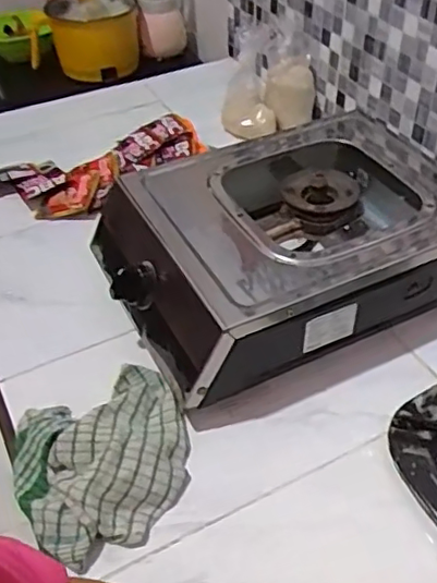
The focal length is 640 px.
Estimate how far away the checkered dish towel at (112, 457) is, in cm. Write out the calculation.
Opposite edges: (20, 508), (187, 426)
Physical span ≈ 16.7 cm
Span in pixels = √((187 - 20)² + (508 - 426)²) = 186 px
Depth = focal length · physical span / span in pixels = 640 · 16.7 / 186 = 57.5 cm
